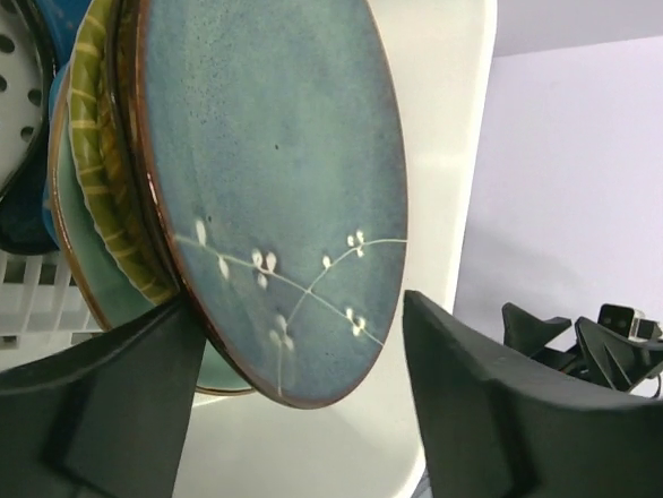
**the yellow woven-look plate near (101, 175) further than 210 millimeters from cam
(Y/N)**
N

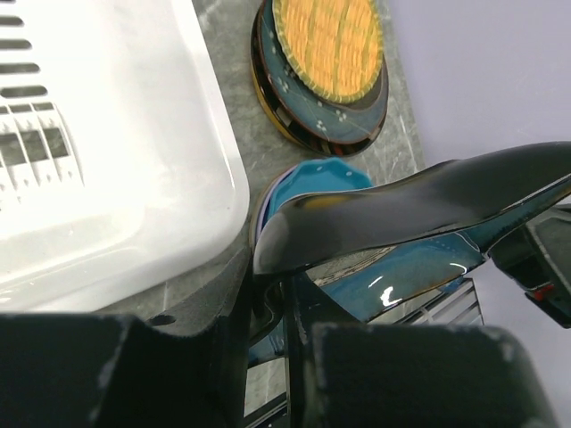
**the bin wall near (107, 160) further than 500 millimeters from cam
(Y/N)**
N

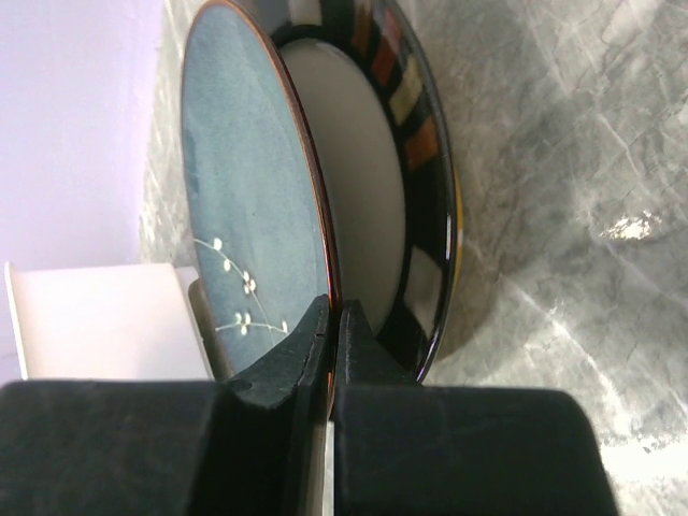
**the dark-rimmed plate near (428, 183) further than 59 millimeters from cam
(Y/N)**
Y

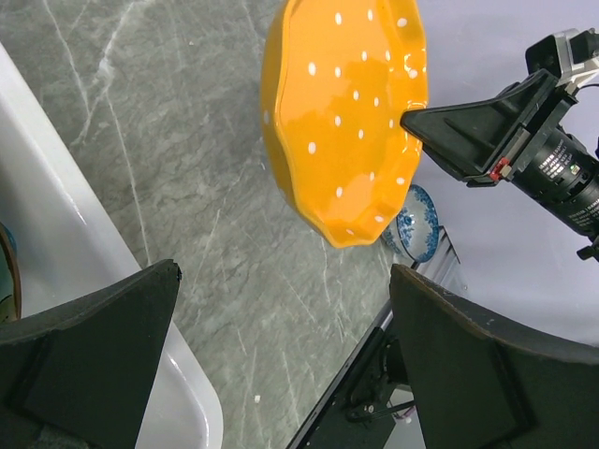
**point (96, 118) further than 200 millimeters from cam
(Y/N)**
Y

